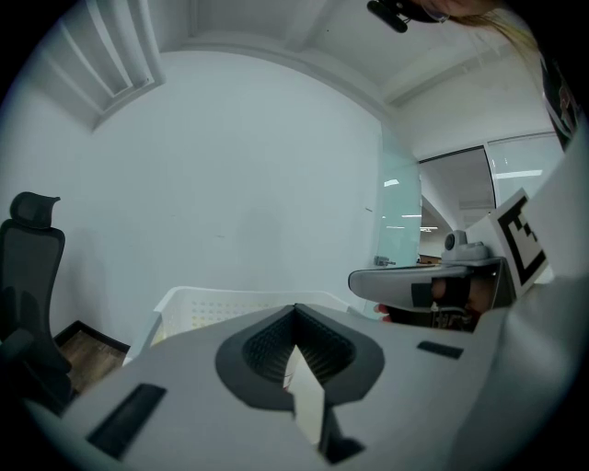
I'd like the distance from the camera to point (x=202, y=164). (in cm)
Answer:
61.9
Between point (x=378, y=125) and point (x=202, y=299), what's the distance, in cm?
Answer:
191.4
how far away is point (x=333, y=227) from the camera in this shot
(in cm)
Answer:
94.6
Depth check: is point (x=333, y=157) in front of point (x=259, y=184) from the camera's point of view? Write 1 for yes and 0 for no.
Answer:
0
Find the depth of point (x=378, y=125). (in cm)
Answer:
112.2
